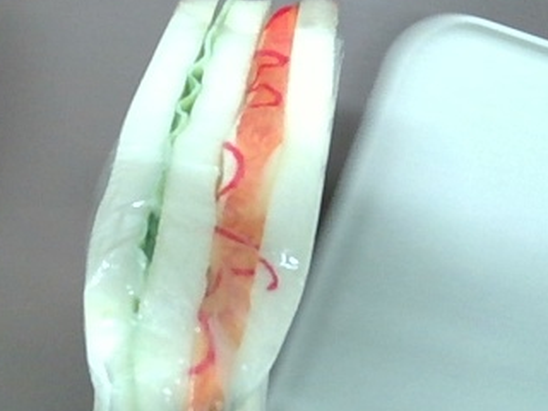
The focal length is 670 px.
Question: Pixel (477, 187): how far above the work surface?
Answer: 0.0cm.

